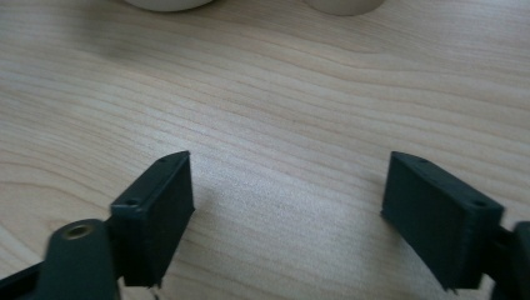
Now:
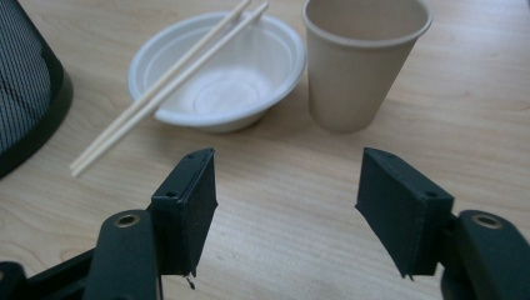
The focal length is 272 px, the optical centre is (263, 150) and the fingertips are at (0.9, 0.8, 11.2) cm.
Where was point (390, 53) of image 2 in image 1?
out of view
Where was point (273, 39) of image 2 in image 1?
out of view
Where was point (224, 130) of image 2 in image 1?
[174, 9]
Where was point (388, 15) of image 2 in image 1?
out of view
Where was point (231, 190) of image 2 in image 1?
[178, 85]
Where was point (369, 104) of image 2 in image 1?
out of view
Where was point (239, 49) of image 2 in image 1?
out of view
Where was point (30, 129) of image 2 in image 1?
out of view
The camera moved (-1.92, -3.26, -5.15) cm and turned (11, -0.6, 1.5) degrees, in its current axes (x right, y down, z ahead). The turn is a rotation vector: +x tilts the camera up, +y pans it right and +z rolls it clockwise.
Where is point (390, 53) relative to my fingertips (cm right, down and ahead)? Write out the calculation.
In image 1: out of view, so can't triangulate
Depth ≈ 15.2 cm
Right of the camera = (x - centre x) * depth / focal length = (390 - 263) * 15.2 / 272 = 7.1 cm
Down from the camera = (y - centre y) * depth / focal length = (53 - 150) * 15.2 / 272 = -5.4 cm
From the fingertips = (right, down, depth) - fingertips = (7.1, -5.4, 15.2) - (0.9, 0.8, 11.2) = (6.2, -6.2, 4.0) cm
Is that point where the fingertips would close? no
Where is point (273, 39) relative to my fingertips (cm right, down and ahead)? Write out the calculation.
In image 1: out of view, so can't triangulate
Depth ≈ 22.9 cm
Right of the camera = (x - centre x) * depth / focal length = (273 - 263) * 22.9 / 272 = 0.8 cm
Down from the camera = (y - centre y) * depth / focal length = (39 - 150) * 22.9 / 272 = -9.3 cm
From the fingertips = (right, down, depth) - fingertips = (0.8, -9.3, 22.9) - (0.9, 0.8, 11.2) = (-0.1, -10.1, 11.7) cm
Is that point where the fingertips would close? no
